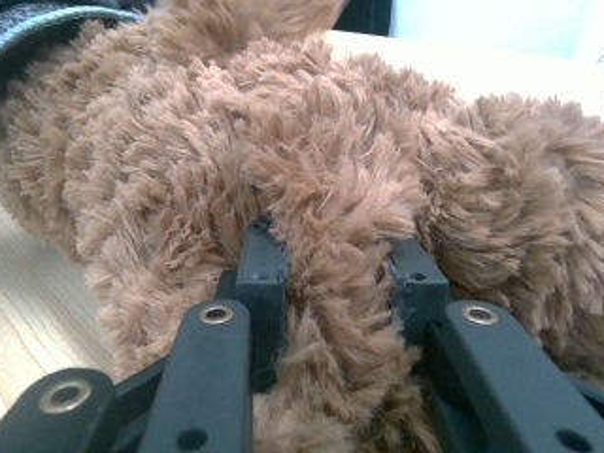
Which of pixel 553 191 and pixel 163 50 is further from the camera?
pixel 163 50

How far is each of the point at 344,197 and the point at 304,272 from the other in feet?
0.059

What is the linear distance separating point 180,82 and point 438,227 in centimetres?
8.1

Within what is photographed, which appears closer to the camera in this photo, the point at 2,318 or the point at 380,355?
the point at 380,355

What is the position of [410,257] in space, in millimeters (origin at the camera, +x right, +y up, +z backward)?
(21, -6, -82)

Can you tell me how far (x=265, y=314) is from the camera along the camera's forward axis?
7.4 cm

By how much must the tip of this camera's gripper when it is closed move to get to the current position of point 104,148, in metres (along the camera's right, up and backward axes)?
(-0.062, 0.029, -0.004)

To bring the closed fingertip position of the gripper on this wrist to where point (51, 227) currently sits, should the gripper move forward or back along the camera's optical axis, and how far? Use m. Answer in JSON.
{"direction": "forward", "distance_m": 0.055}

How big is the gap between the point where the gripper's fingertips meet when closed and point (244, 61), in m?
0.058

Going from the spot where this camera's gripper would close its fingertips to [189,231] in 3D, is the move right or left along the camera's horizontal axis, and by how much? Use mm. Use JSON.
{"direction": "left", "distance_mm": 30}

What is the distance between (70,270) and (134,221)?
0.510 ft

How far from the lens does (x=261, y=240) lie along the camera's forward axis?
0.279 ft

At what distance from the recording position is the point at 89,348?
0.592 ft

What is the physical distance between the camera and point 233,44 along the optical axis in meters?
0.135

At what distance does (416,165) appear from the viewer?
93 mm

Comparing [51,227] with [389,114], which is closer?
[389,114]

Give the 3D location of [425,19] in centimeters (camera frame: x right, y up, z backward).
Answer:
(43.0, 72.1, -143.8)

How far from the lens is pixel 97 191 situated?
0.112 m

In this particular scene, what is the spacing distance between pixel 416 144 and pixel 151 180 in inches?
2.45

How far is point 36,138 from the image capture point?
0.530ft

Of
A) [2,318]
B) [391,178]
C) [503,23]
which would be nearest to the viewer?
[391,178]

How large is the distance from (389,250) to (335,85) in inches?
1.63

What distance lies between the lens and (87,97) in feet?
0.489

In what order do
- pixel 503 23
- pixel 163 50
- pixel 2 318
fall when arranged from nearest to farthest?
pixel 163 50 < pixel 2 318 < pixel 503 23

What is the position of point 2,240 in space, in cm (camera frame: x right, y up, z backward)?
(-18.7, -0.9, -24.8)

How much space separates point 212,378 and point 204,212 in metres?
0.044

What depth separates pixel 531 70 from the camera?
1.313ft
